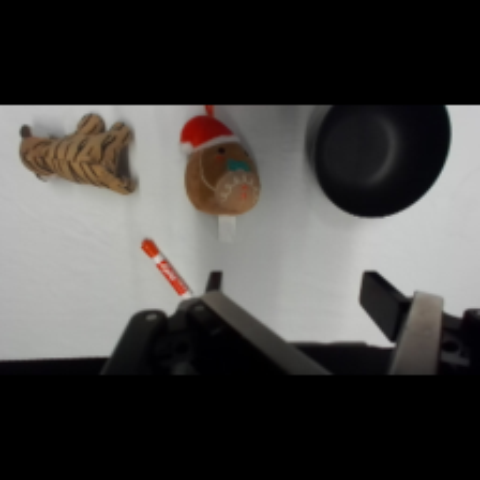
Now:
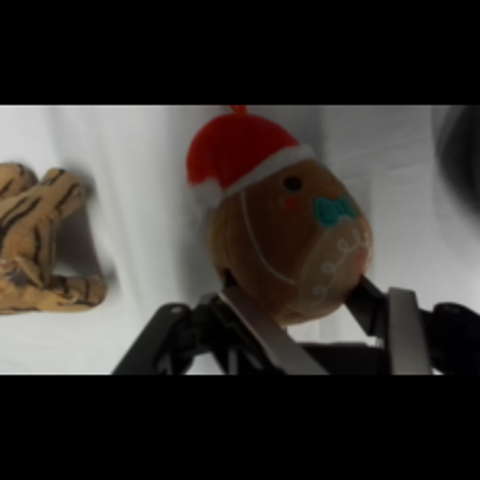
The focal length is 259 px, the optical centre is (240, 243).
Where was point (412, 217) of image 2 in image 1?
[289, 179]
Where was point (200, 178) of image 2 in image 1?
[187, 141]
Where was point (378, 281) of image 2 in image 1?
[269, 209]
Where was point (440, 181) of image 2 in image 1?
[305, 163]
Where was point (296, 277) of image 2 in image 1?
[217, 184]
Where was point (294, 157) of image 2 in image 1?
[225, 140]
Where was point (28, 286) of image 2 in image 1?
[110, 173]
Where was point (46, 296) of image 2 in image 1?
[114, 180]
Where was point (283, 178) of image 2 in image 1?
[218, 147]
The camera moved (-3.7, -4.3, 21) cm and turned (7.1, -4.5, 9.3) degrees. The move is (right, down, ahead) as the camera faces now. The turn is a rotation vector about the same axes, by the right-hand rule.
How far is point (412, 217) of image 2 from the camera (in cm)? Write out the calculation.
Match in image 1: (289, 179)
Lens distortion: small
Corrected for the turn = (289, 179) rotated by (-7.1, 4.5, -9.3) degrees = (300, 203)
Shift in x = 300 - 412 = -112 px
Pixels from centre = 300 - 240 = 60 px
Depth = (focal length * move right - pixels from centre * move ahead) / shift = (259 * (-3.7) - 60 * 21) / (-112) = (-958.3 - 1260) / (-112) = -2218.3 / (-112) = 19.8 cm
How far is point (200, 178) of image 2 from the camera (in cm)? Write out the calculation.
Match in image 1: (187, 141)
Lens distortion: small
Corrected for the turn = (187, 141) rotated by (-7.1, 4.5, -9.3) degrees = (197, 185)
Shift in y = 185 - 178 = 7 px, too small to triangulate
Depth by eye ≈ 13.3 cm
